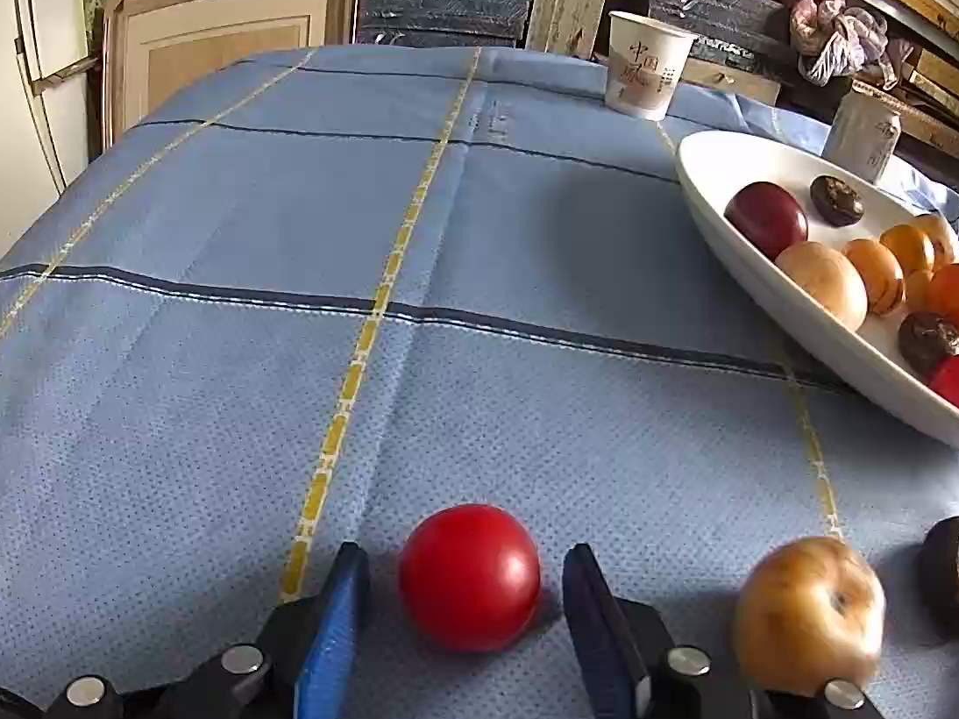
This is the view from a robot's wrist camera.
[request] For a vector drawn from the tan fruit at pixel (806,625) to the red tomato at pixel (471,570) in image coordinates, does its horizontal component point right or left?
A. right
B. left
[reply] B
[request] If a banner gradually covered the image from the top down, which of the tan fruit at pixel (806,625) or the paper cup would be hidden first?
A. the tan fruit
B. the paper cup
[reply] B
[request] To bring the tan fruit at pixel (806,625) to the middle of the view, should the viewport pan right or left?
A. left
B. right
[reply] B
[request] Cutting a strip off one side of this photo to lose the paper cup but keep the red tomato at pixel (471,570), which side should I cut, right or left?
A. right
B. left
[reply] A
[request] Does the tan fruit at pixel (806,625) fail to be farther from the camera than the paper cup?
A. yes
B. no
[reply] A
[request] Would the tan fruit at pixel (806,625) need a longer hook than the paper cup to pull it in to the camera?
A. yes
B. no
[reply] B
